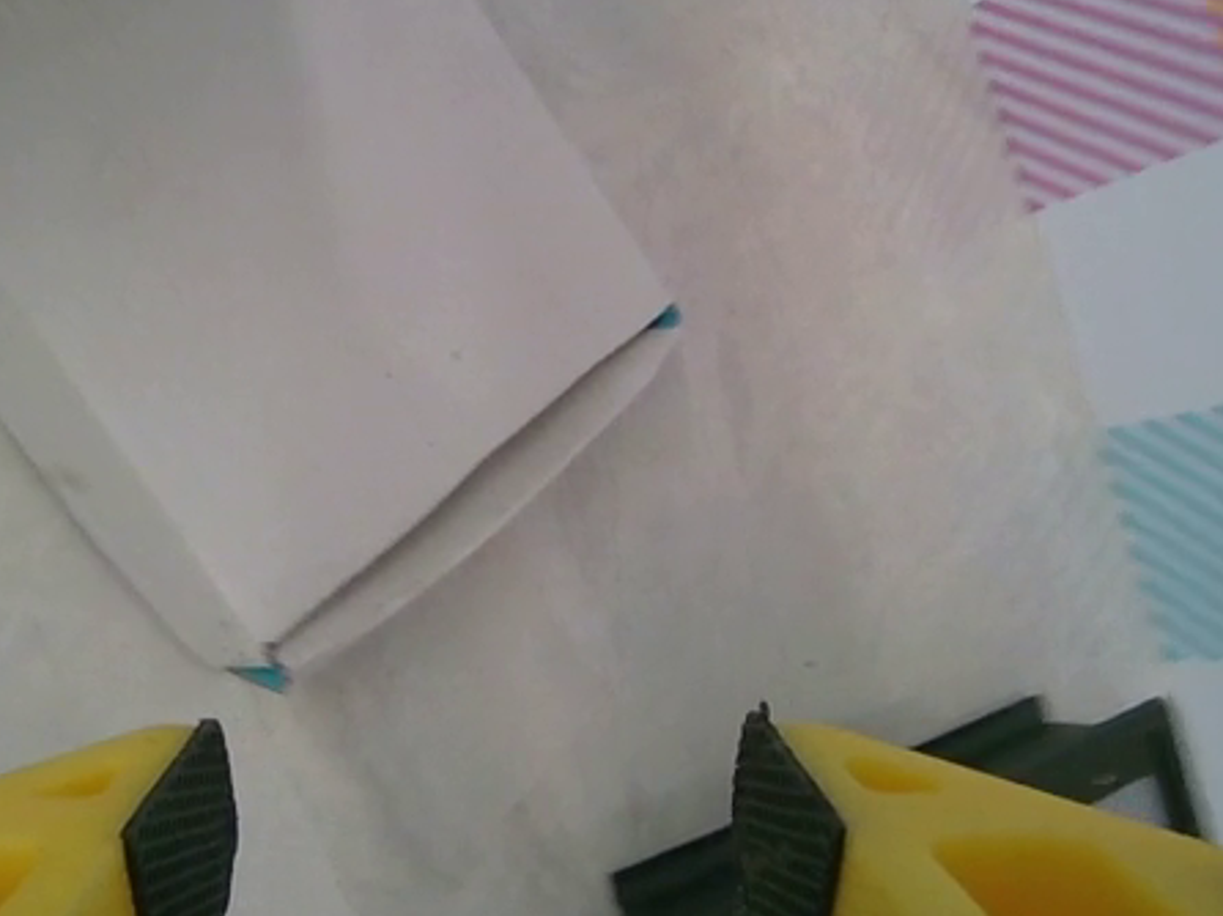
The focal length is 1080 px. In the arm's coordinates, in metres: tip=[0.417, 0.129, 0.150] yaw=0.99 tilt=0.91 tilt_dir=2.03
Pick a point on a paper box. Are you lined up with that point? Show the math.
Paper box: pixel (182, 160)
Going straight down, the gripper lands at: (89, 743)
Error right in the image ≈ 0.002 m
Error up in the image ≈ 0.112 m
Image right, in the arm's axes = (cos(yaw), sin(yaw)) = (cos(0.99), sin(0.99)) = (0.549, 0.836)
Image up, in the arm's axes = (-sin(yaw), cos(yaw)) = (-0.836, 0.549)
Move = error right * image right + error up * image up = 0.002 * (0.549, 0.836) + 0.112 * (-0.836, 0.549) = (-0.093, 0.063) m
Goal = tip + move = (0.417, 0.129) + (-0.093, 0.063) = (0.324, 0.192) m
Length of the move = sqrt((-0.093)^2 + 0.063^2) = 0.112 m
Lined up (within 0.02 m)? 0.112 >= 0.02, so no
